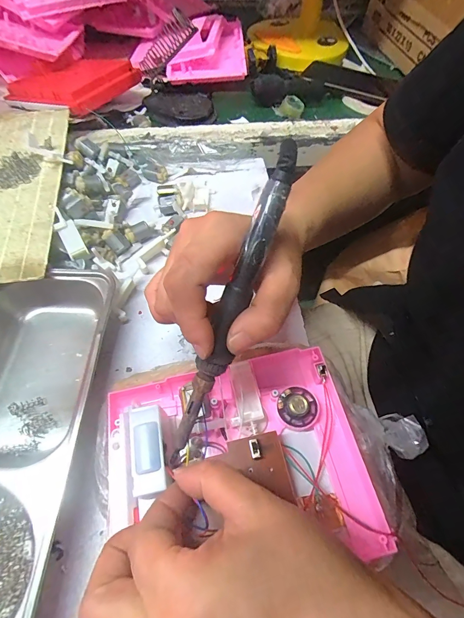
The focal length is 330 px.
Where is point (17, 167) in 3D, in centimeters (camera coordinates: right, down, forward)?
(-23.3, -15.4, 35.8)

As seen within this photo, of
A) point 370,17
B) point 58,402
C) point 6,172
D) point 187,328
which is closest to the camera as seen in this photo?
point 187,328

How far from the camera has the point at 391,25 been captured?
1.955ft

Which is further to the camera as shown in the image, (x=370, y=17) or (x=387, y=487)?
(x=370, y=17)

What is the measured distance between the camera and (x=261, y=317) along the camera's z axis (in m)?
0.180

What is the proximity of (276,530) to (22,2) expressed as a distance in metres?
0.695

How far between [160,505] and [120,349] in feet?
0.520

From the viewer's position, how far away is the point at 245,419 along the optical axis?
23.2 cm

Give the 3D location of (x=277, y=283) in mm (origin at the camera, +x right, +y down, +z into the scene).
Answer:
(26, -15, 190)

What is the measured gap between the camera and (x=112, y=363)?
0.972 feet

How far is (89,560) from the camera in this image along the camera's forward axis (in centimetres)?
22.4

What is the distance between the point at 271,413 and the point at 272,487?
0.048m

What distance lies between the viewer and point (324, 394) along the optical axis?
243mm

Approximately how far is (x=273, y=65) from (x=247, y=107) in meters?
0.127

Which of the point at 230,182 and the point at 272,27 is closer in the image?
the point at 230,182

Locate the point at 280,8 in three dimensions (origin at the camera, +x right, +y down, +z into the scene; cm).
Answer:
(10.0, -62.1, 68.0)

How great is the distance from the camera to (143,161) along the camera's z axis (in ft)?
1.402

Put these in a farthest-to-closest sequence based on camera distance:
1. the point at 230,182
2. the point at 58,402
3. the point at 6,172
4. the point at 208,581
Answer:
1. the point at 230,182
2. the point at 6,172
3. the point at 58,402
4. the point at 208,581

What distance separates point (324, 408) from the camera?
0.239 metres

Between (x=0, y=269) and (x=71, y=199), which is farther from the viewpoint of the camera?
(x=71, y=199)

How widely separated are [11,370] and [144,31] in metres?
0.592

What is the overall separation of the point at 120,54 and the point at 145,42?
6.9cm

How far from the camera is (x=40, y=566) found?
198mm
